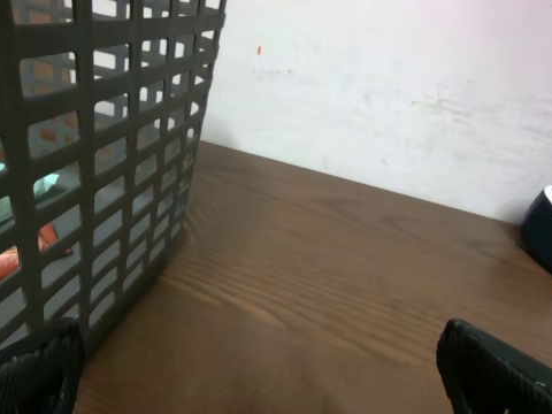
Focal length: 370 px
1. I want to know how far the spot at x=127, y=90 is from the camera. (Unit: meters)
0.174 m
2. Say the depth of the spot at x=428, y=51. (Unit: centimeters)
51.0 cm
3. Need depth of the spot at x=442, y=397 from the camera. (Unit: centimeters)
29.4 cm
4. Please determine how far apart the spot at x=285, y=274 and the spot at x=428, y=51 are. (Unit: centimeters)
36.2 cm
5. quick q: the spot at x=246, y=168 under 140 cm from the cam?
Yep
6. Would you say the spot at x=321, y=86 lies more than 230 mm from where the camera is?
Yep
